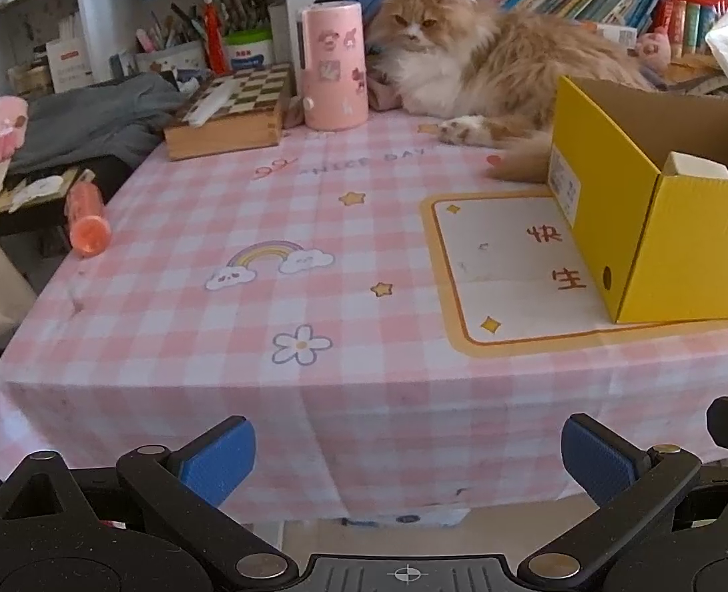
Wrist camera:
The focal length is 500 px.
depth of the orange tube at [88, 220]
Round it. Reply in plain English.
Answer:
The z-distance from the camera to the orange tube at [88, 220] is 0.42 meters.
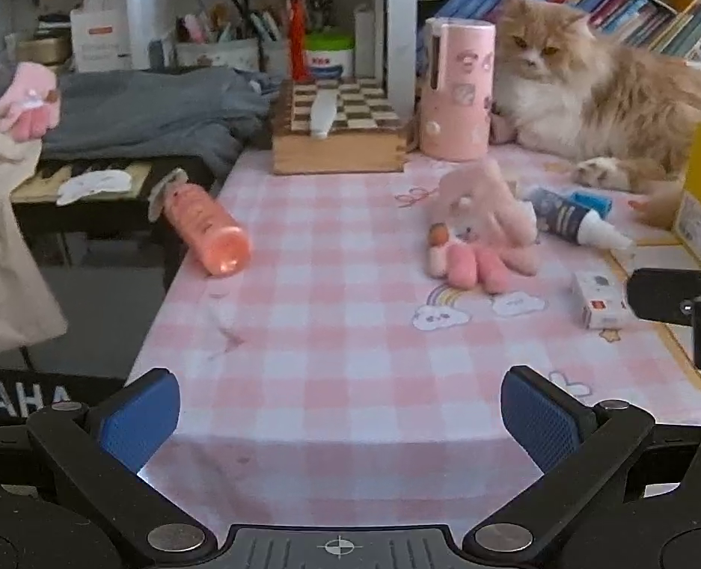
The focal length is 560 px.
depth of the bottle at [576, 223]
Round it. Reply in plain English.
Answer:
The z-distance from the camera to the bottle at [576, 223] is 0.46 meters.
